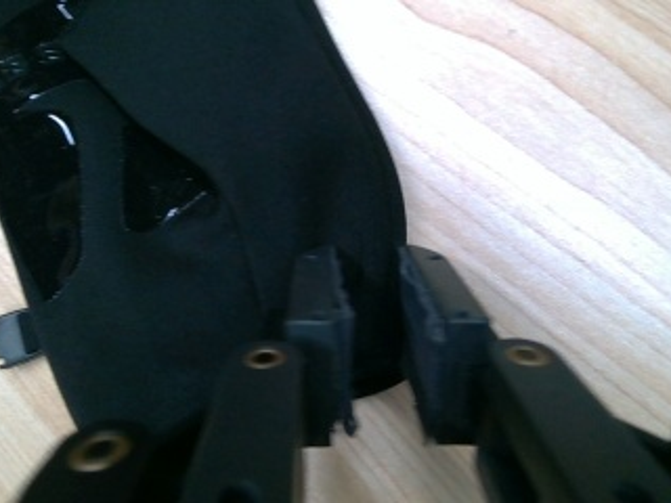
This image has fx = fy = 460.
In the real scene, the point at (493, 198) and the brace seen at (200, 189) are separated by 0.070 meters, point to point.
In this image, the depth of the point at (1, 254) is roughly 0.122 meters.
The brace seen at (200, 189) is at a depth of 0.091 meters.
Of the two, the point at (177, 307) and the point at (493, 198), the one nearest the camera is the point at (177, 307).
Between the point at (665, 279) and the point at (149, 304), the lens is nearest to the point at (149, 304).
